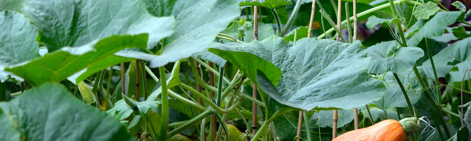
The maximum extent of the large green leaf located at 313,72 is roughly 28.1 centimetres.
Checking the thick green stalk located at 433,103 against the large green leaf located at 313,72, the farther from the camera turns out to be the thick green stalk.
